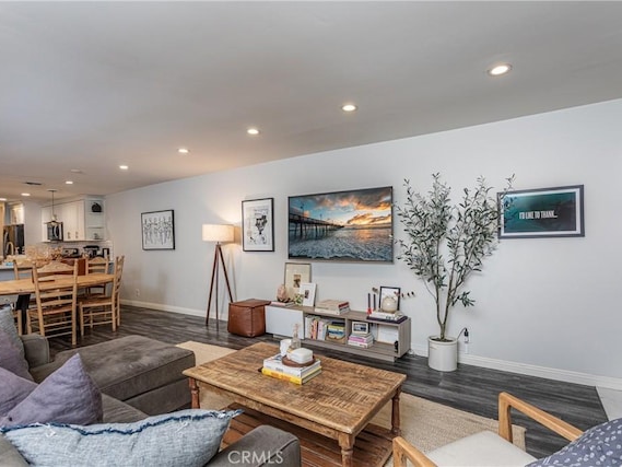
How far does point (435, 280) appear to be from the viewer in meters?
3.24

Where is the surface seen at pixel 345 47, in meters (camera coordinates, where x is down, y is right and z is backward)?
(-1.07, 0.20, -1.87)

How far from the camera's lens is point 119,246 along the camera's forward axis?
7.15m

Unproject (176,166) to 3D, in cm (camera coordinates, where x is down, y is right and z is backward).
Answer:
(-98, -197, -488)

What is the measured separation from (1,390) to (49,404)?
31 cm

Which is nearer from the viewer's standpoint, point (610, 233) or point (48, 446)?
point (48, 446)

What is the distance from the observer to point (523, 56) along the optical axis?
1.94 meters

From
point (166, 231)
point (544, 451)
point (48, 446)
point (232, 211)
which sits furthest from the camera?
point (166, 231)

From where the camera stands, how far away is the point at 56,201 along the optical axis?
8012mm

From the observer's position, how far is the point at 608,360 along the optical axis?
259cm

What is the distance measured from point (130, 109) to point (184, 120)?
16.7 inches

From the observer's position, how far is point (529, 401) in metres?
2.45

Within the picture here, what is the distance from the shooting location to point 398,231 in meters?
3.63

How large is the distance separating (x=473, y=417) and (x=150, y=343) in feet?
8.15

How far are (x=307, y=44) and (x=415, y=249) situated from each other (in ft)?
7.67

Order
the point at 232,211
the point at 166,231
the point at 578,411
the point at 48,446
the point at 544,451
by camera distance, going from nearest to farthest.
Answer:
1. the point at 48,446
2. the point at 544,451
3. the point at 578,411
4. the point at 232,211
5. the point at 166,231

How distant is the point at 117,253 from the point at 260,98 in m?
6.20

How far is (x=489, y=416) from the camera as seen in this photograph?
227 cm

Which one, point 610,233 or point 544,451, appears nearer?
point 544,451

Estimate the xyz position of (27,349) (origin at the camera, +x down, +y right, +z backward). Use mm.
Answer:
(754, -1839, -2203)

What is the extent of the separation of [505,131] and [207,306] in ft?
15.9

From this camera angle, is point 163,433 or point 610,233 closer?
point 163,433

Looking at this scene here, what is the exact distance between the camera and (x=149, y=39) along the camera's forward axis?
1.79m
